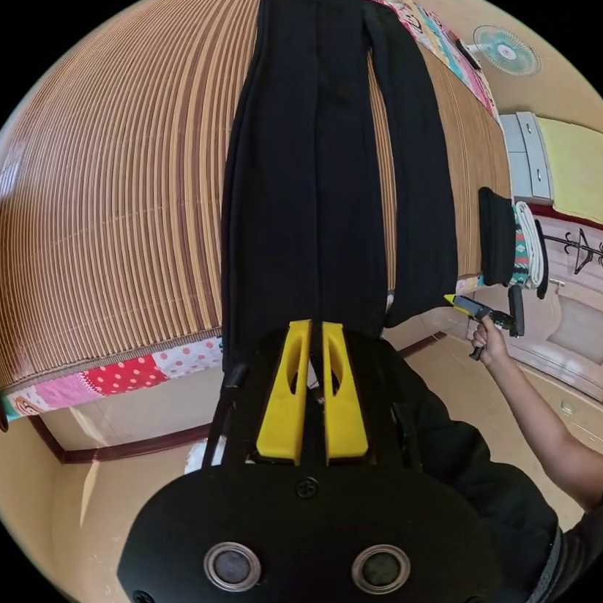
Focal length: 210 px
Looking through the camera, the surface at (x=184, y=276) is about 25.0 cm away.
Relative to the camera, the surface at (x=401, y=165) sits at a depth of 34.0 cm.
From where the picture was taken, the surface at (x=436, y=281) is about 45.6 cm away.
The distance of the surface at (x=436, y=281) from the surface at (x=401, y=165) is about 29.0 cm.
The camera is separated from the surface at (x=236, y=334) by 28.1 cm.
